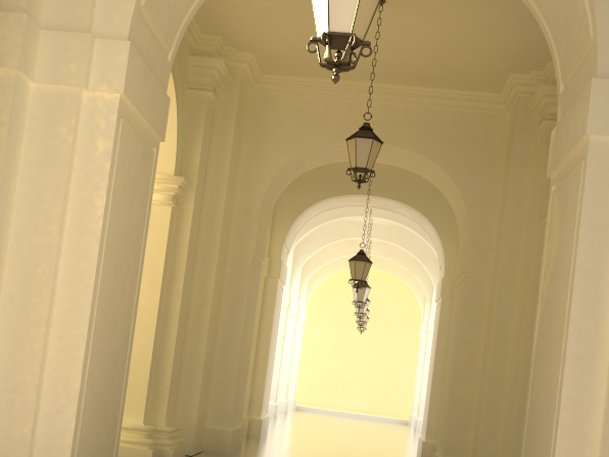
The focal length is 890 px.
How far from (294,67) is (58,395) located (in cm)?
958

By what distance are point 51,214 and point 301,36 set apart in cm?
774

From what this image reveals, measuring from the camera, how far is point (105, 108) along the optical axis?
7154mm

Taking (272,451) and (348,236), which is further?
(348,236)

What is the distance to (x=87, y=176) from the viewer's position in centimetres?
707

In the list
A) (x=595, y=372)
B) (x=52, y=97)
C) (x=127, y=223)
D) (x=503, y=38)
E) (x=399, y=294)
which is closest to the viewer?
(x=595, y=372)

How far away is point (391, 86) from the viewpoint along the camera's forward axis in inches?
615

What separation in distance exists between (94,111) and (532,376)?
430 cm

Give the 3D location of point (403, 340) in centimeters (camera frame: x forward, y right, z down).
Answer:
(4143, 455, 522)

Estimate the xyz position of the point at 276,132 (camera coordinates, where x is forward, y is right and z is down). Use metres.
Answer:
(15.84, -0.50, -1.66)

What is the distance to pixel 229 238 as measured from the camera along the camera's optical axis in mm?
15491

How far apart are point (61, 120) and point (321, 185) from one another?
43.9 feet

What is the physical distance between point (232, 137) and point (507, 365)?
5.70 metres

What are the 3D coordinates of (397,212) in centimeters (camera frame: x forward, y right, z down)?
(2121, 217, -36)

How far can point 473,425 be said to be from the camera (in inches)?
582

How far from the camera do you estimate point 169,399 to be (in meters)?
13.5

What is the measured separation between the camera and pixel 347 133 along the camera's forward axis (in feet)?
51.7

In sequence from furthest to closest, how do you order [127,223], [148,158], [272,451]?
[272,451] > [148,158] > [127,223]

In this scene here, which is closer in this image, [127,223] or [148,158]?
[127,223]

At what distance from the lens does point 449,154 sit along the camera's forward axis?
613 inches

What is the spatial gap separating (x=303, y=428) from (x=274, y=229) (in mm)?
7203

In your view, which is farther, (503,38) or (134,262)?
(503,38)

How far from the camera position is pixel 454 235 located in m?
19.8
